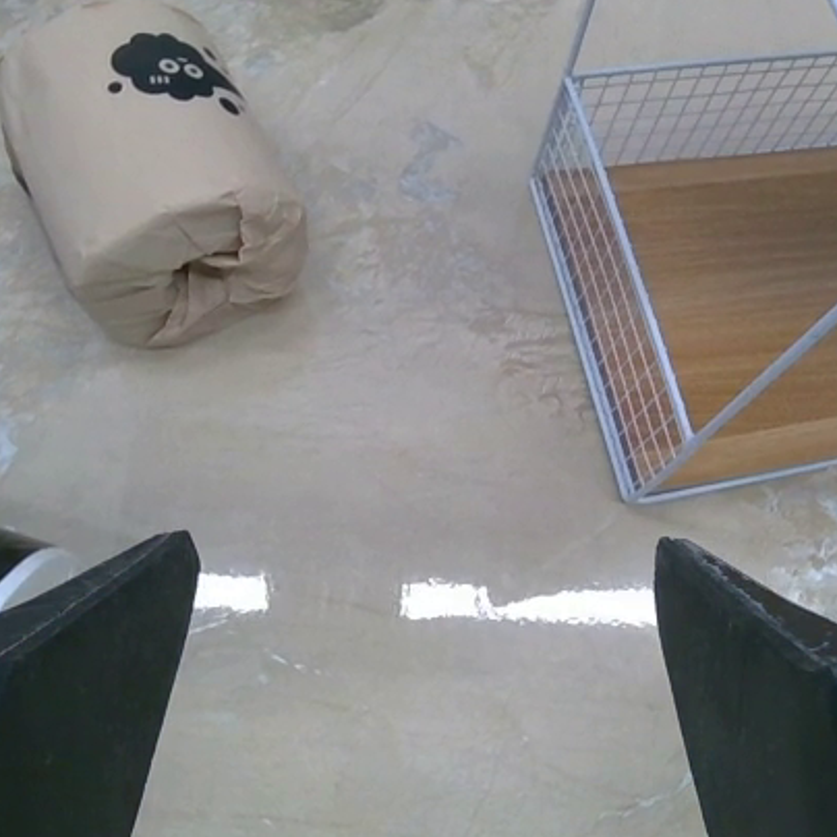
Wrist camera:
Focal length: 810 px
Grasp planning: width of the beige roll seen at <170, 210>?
approx. 96 mm
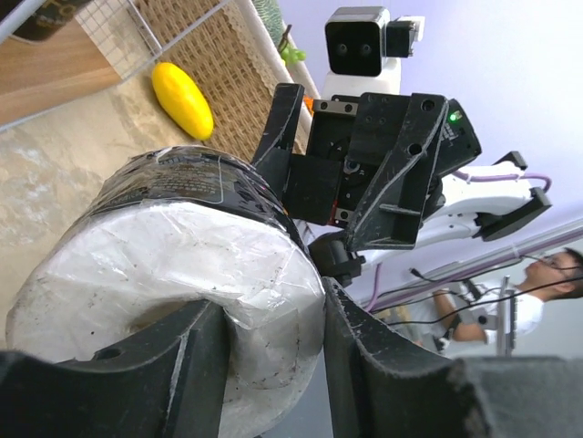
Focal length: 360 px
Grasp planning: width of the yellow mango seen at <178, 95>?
approx. 57 mm
